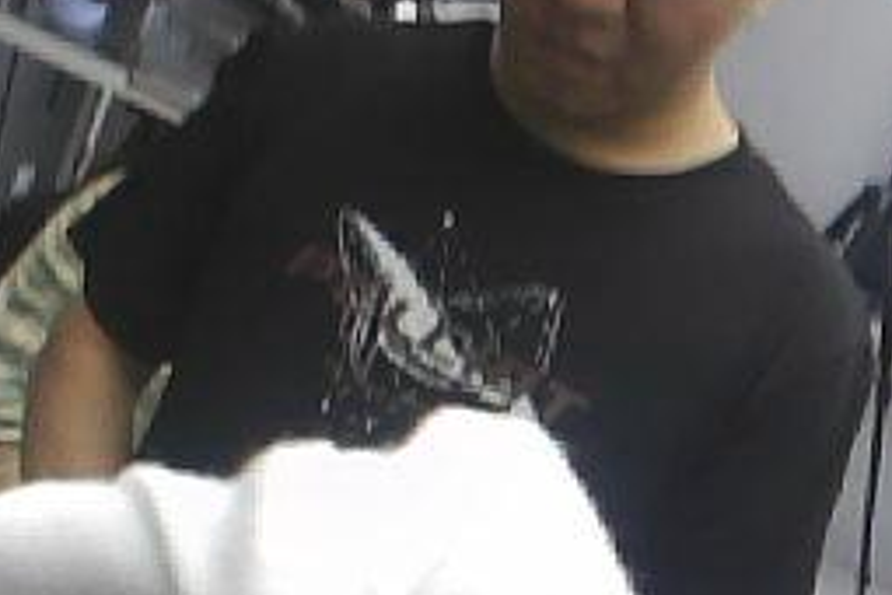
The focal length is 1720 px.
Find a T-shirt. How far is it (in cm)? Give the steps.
Location: (348, 257)
Opposite edges: (137, 162), (840, 468)
Apparent size = √((840 - 137)² + (468 - 162)²) = 767 px
True size ≈ 45.7 cm
Depth = focal length × true size / apparent size = 1720 × 45.7 / 767 = 102.5 cm
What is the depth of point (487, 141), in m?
0.972
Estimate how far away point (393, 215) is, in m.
0.980
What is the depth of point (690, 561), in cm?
96.5
